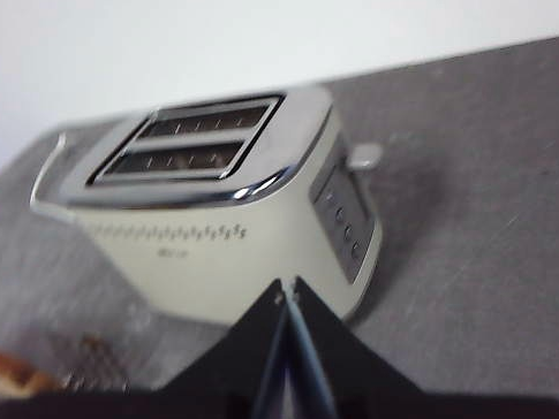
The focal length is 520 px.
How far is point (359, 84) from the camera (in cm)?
78.7
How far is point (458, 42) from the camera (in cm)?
73.8
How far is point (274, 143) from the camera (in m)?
0.386
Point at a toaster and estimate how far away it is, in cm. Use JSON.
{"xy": [211, 199], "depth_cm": 36.5}
